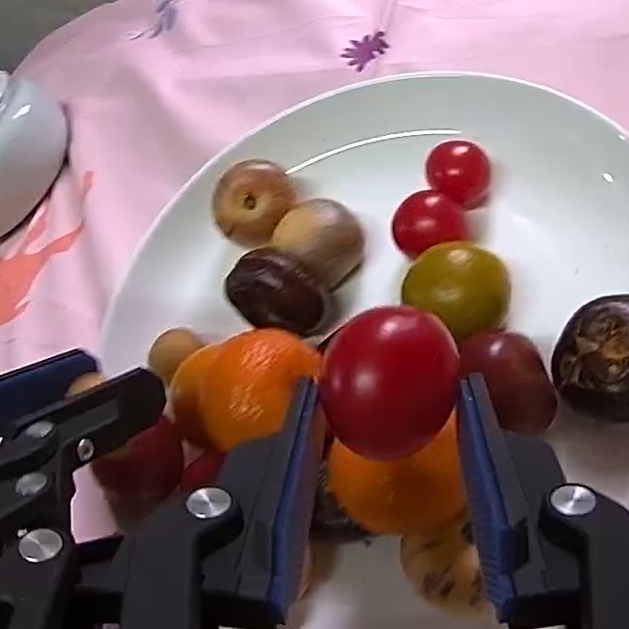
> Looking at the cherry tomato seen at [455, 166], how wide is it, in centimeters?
Roughly 2.9 centimeters
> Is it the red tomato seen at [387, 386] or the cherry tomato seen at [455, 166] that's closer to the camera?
The red tomato
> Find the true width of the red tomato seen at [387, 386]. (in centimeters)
Roughly 2.9 centimeters
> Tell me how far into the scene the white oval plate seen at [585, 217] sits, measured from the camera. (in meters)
Roughly 0.229 meters
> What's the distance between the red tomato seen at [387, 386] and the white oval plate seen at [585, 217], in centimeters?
Roughly 15.0 centimeters
